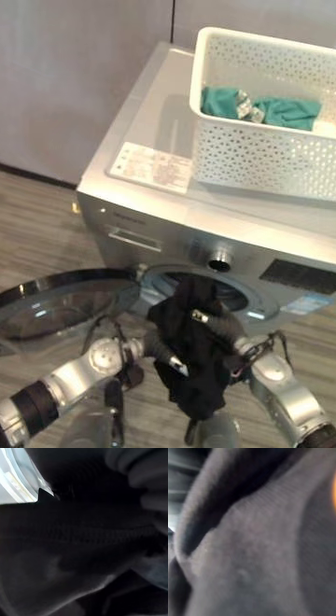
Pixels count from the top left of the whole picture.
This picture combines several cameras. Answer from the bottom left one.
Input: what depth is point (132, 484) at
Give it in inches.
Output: 2.5in.
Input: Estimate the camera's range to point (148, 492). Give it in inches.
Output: 2.4in.
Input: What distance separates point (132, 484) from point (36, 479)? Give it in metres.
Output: 0.407m.
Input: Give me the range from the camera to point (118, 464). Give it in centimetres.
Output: 6.4cm.
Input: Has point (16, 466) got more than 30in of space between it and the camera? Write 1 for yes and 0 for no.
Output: 0
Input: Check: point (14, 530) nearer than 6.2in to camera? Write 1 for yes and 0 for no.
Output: 1
